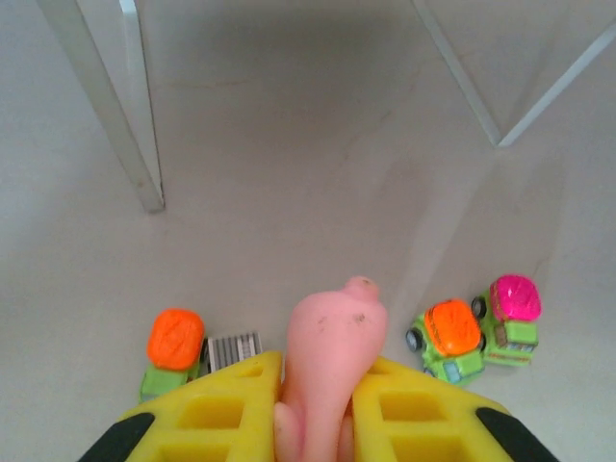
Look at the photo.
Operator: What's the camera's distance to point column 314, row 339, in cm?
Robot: 7.3cm
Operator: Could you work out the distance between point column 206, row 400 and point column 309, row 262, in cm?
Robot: 18.2cm
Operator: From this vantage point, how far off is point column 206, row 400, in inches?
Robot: 2.8in
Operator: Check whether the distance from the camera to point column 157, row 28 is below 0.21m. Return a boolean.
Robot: false
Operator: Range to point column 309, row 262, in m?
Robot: 0.252m
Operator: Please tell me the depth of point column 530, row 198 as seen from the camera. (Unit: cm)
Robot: 30.3cm
